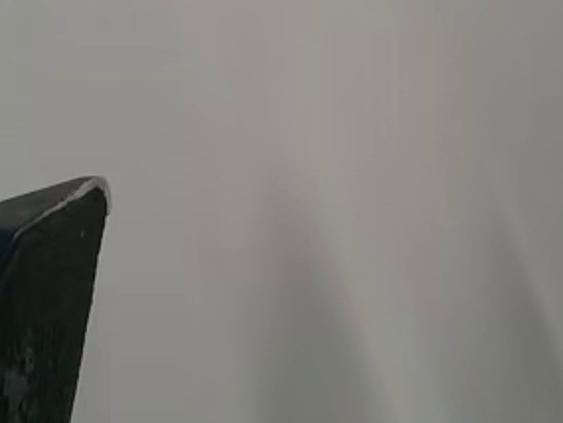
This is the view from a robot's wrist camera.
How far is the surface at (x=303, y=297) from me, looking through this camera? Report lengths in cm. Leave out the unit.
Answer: 14.9
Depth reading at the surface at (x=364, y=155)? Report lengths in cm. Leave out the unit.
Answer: 15.5
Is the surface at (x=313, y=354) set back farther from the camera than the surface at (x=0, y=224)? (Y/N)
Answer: Y
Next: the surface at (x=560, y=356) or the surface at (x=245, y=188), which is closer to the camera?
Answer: surface at (x=560, y=356)
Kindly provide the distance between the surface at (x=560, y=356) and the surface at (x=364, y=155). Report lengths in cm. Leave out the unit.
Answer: 5.2
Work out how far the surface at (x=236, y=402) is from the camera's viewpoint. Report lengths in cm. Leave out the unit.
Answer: 14.6
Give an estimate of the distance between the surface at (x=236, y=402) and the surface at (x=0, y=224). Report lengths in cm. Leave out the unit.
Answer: 7.8
